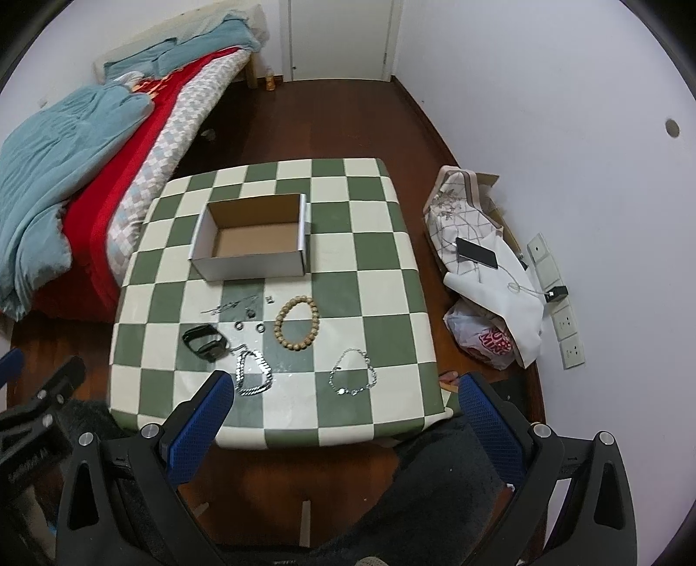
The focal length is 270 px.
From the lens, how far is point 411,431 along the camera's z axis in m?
0.331

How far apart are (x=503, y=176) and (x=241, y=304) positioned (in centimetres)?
97.8

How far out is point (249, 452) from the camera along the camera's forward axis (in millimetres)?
637

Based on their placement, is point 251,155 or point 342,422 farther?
point 251,155

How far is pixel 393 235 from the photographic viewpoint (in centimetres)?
46.0

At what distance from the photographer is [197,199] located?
1.579ft

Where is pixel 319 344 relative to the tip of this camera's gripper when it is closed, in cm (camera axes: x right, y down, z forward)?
(-3.8, 3.1, 24.1)

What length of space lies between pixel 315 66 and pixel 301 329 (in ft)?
7.407

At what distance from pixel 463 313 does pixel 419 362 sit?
1.551 feet

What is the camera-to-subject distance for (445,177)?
2.449 ft

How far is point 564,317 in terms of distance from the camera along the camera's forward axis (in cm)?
58.8

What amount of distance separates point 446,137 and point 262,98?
4.415ft

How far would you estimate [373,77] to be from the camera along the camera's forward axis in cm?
171.7

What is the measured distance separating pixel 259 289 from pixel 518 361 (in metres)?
0.728

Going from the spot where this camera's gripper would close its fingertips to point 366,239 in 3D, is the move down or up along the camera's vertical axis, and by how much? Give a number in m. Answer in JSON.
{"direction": "up", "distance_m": 0.134}

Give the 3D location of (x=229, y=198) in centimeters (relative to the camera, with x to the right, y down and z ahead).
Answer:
(-23.8, -19.8, 48.3)

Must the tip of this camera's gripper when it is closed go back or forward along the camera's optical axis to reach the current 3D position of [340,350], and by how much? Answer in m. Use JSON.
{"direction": "forward", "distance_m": 0.240}

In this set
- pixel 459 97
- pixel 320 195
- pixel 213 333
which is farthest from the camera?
pixel 459 97

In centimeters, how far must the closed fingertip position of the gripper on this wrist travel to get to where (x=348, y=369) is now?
23.7

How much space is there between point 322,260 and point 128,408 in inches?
16.33

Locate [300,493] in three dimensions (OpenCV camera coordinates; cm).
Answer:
(-12.9, 55.5, 59.6)

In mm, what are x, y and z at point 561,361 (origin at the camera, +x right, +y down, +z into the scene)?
(649, 198, 598)

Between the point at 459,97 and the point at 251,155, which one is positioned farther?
the point at 251,155

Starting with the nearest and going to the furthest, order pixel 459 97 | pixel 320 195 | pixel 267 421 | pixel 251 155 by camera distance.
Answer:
pixel 267 421, pixel 320 195, pixel 459 97, pixel 251 155

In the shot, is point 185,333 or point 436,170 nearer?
point 185,333

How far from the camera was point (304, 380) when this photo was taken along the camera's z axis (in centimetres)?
34.8

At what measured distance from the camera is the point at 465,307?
76.7 cm
